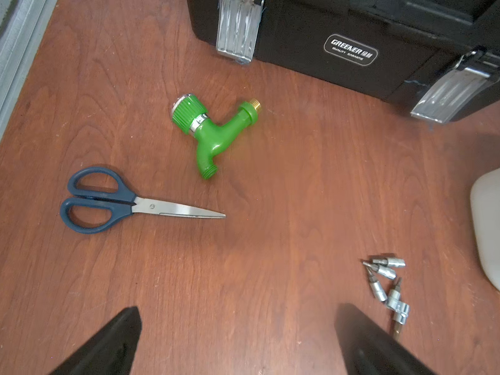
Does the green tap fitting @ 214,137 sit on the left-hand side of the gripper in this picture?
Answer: yes
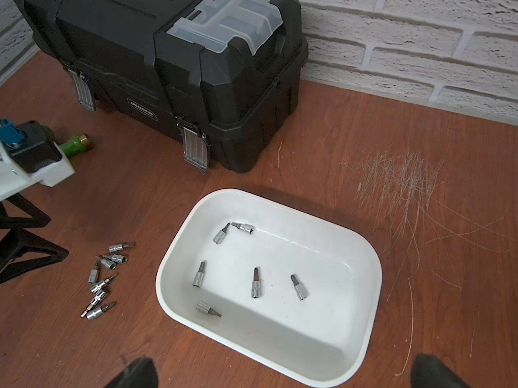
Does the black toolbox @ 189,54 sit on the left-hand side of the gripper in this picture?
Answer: yes
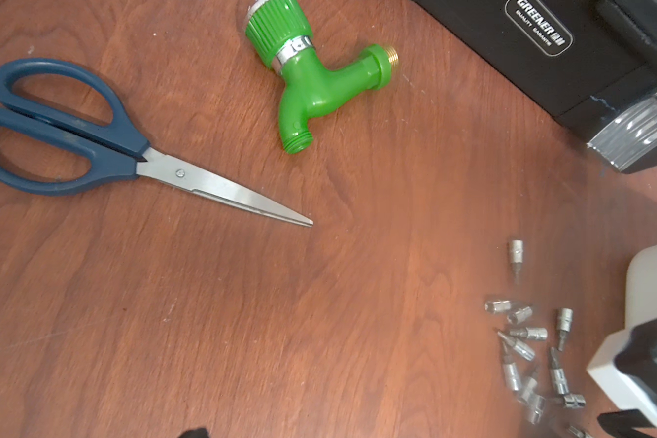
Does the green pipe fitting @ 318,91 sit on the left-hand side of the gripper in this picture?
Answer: yes
